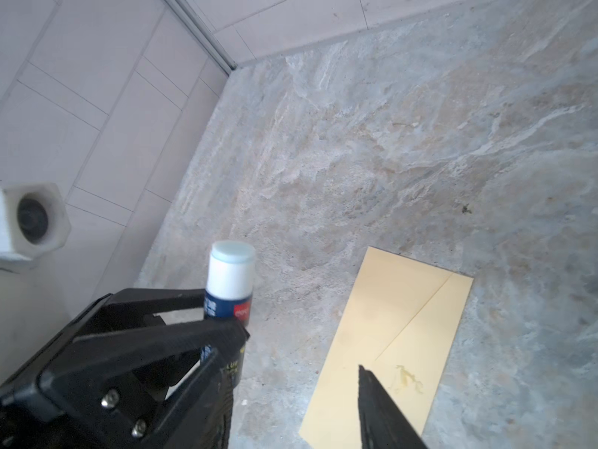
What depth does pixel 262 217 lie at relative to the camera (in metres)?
0.431

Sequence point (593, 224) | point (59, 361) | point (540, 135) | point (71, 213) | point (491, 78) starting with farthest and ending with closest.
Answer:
point (71, 213), point (491, 78), point (540, 135), point (593, 224), point (59, 361)

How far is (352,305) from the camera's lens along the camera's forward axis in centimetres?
29.7

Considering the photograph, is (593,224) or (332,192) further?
(332,192)

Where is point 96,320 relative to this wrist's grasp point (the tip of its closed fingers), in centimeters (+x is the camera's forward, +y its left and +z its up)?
(4.0, 10.6, 0.9)

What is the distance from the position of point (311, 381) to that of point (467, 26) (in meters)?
0.471

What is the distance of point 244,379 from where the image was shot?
336 millimetres

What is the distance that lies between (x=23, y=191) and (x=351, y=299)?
11.13 inches

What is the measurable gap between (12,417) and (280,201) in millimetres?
358

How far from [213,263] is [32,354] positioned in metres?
0.090

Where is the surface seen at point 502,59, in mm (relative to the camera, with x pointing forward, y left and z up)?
(314, -238, 179)

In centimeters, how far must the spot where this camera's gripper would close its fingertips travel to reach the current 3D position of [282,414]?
25.8

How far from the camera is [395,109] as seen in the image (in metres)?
0.368

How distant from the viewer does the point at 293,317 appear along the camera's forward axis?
0.332m

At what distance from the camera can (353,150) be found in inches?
14.98

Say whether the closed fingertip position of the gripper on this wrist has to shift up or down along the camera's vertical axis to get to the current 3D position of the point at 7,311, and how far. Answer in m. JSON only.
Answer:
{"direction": "up", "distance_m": 0.022}

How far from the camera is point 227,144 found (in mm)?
574

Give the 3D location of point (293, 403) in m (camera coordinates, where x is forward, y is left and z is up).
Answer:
(0.290, 0.007, -0.202)

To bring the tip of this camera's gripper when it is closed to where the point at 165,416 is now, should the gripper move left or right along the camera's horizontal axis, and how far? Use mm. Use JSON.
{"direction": "left", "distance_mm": 64}

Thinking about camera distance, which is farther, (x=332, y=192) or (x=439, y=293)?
(x=332, y=192)

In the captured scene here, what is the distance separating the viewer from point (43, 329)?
0.118 m

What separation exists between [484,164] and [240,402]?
40.3 cm

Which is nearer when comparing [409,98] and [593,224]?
[593,224]

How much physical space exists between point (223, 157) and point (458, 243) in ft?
1.564

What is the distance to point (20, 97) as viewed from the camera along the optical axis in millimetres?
458

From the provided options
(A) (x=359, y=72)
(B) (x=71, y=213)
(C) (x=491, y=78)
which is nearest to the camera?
(C) (x=491, y=78)

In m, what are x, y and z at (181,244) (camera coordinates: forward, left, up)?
(0.531, 0.251, -0.042)
